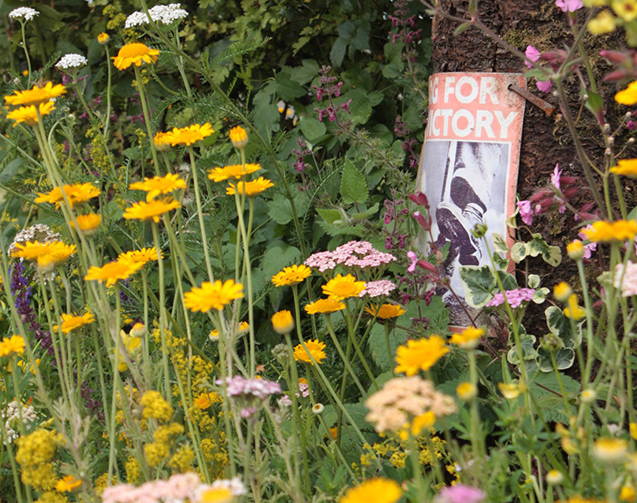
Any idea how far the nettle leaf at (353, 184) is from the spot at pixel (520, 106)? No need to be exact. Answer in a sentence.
The straight-line distance between the nettle leaf at (353, 184) and the spot at pixel (520, 106) is 17cm.
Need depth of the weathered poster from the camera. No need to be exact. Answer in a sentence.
The weathered poster has a depth from the camera of 82cm.
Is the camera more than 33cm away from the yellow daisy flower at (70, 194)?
Yes
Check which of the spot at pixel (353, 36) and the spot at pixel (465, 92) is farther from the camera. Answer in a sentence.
Of the pair the spot at pixel (353, 36) and the spot at pixel (465, 92), the one farther out is the spot at pixel (353, 36).
